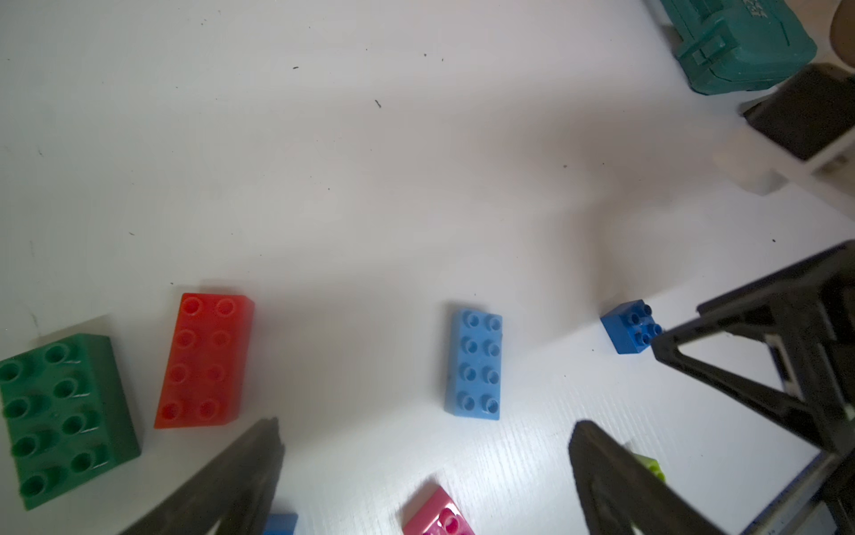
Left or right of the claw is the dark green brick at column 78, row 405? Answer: Left.
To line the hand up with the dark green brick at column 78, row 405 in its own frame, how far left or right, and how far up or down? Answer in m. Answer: 0.164 m to the left, then 0.031 m down.
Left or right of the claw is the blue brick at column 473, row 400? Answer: Right.
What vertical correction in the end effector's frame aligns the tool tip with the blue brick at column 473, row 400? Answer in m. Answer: 0.065 m down.
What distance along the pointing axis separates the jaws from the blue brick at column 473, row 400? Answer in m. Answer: Around 0.068 m.
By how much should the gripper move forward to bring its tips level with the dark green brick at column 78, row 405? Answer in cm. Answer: Around 3.6 cm.
